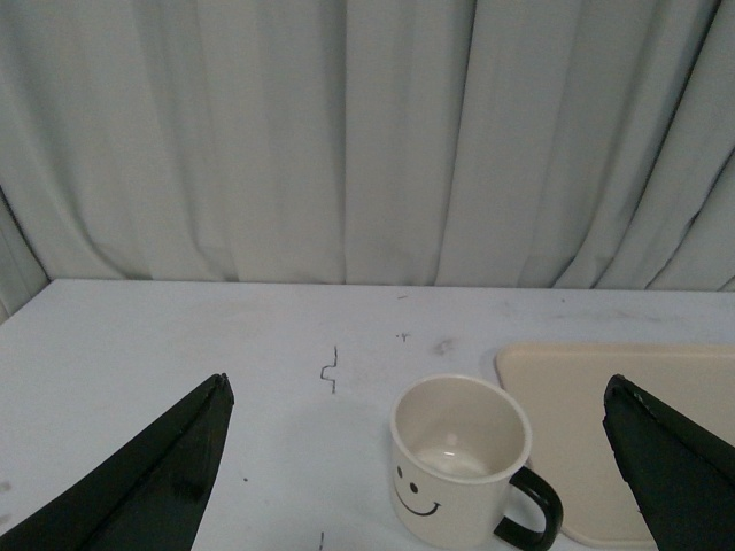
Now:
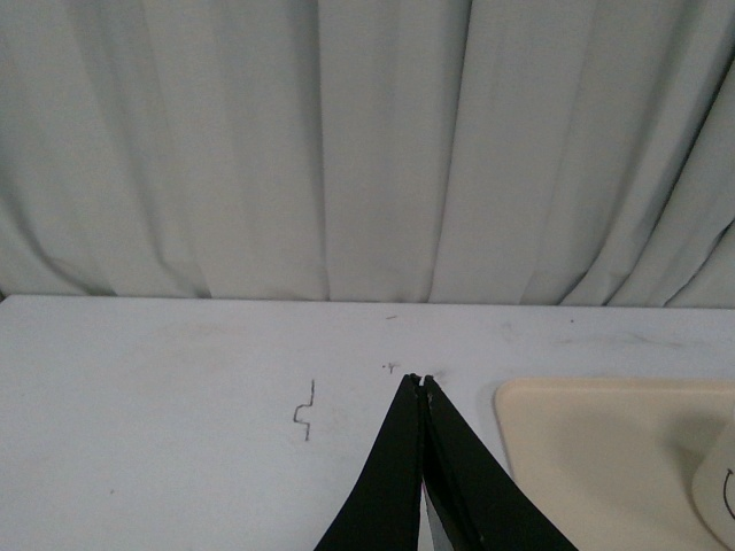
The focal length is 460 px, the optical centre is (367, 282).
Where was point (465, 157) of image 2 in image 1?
[468, 152]
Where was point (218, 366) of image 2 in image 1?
[250, 336]
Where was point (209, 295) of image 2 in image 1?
[237, 279]
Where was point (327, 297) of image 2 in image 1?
[344, 281]
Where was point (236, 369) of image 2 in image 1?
[266, 338]
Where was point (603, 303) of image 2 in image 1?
[591, 286]
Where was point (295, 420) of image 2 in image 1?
[322, 377]
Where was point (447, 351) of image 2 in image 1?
[452, 325]
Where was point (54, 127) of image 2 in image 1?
[115, 125]
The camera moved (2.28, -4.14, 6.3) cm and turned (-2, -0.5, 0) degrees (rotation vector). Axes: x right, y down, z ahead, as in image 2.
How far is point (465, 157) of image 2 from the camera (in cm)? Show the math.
Match in image 1: (468, 152)
Lens distortion: small
Without the rotation = (468, 152) rotated by (2, 0.5, 0) degrees = (473, 134)
Shift in y = 134 − 157 = -23 px
Pixels from centre = 134 − 282 = -148 px
Depth = (focal length × move down − pixels from centre × move ahead) ÷ shift = (460 × (-4.14) − (-148) × 6.3) ÷ (-23) = (-1904.4 − (-932.4)) ÷ (-23) = -972 ÷ (-23) = 42.3 cm
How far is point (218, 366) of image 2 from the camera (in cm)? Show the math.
Match in image 1: (250, 336)
Lens distortion: small
Without the rotation = (250, 336) rotated by (2, 0.5, 0) degrees = (255, 320)
Shift in y = 320 − 366 = -46 px
Pixels from centre = 320 − 282 = 38 px
Depth = (focal length × move down − pixels from centre × move ahead) ÷ shift = (460 × (-4.14) − 38 × 6.3) ÷ (-46) = (-1904.4 − 239.4) ÷ (-46) = -2143.8 ÷ (-46) = 46.6 cm
